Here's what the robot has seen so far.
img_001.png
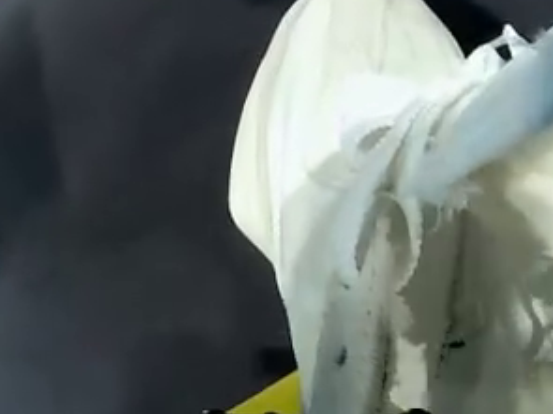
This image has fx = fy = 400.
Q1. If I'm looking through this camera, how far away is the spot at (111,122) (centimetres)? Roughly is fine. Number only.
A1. 30

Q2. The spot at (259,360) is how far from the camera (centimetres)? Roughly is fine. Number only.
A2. 22

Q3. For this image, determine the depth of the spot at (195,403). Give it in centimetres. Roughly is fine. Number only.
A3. 22

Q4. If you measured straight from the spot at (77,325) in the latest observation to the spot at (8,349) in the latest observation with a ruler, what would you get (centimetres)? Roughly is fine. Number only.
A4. 11

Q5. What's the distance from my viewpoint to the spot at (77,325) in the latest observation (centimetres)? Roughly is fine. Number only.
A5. 26

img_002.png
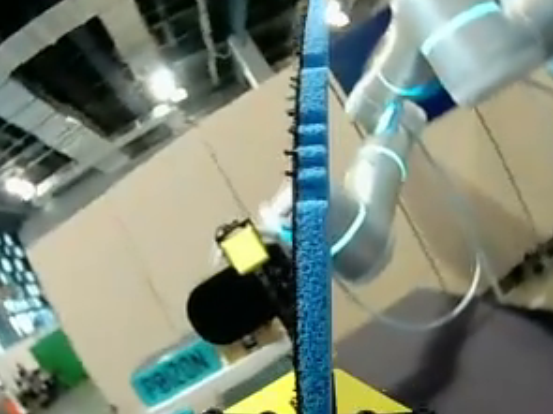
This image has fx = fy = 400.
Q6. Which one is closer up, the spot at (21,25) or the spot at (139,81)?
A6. spot at (21,25)

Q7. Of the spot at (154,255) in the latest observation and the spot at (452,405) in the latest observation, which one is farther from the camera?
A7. spot at (154,255) in the latest observation

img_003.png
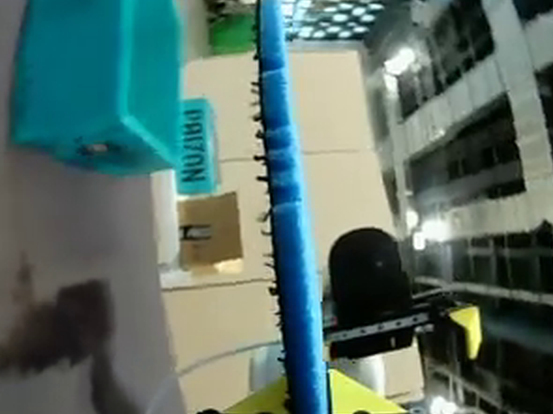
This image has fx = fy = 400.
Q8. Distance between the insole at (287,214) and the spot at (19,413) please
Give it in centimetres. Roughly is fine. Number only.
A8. 40

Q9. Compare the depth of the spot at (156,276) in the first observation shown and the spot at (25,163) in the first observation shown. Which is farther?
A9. spot at (25,163) in the first observation shown

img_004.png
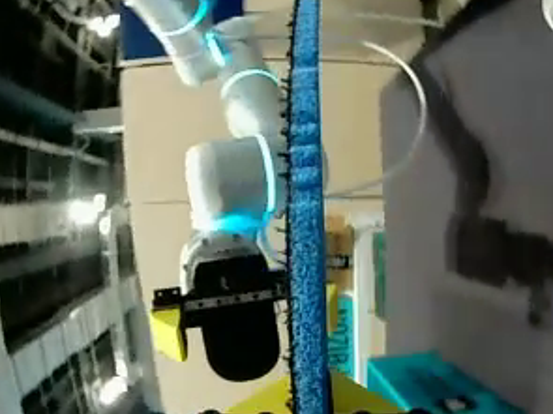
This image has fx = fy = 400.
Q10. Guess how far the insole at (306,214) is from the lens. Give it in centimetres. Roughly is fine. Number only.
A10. 8

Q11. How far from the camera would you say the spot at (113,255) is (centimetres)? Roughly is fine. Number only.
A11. 694

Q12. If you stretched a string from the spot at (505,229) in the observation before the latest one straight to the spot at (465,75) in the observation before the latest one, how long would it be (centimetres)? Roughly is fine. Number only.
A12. 271

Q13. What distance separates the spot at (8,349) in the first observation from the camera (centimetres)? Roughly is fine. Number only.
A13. 29

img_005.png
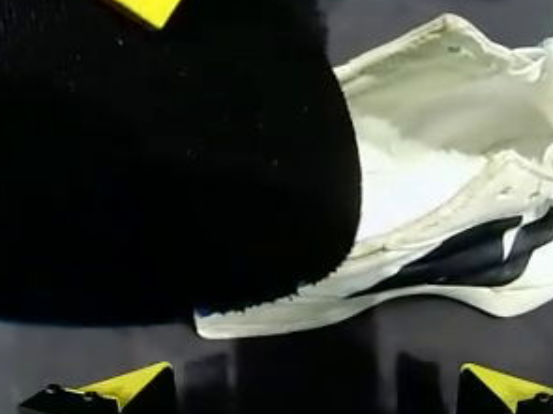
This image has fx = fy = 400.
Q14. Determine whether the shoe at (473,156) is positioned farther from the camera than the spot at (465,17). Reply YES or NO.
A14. NO

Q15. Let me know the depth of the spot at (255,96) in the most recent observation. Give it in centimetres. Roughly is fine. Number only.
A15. 8

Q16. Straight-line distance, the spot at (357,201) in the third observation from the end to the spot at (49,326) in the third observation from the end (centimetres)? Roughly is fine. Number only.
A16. 223

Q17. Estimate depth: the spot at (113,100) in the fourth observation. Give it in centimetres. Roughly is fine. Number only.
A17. 724

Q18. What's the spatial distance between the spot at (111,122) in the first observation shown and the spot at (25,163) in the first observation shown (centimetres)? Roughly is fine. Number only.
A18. 12

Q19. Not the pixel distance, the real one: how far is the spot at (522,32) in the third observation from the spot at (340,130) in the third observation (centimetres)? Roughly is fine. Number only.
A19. 429

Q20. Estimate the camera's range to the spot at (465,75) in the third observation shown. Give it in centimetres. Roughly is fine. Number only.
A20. 600

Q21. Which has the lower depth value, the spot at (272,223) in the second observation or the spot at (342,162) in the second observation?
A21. spot at (272,223) in the second observation

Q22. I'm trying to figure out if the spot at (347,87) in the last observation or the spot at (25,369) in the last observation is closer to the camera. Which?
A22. spot at (347,87) in the last observation

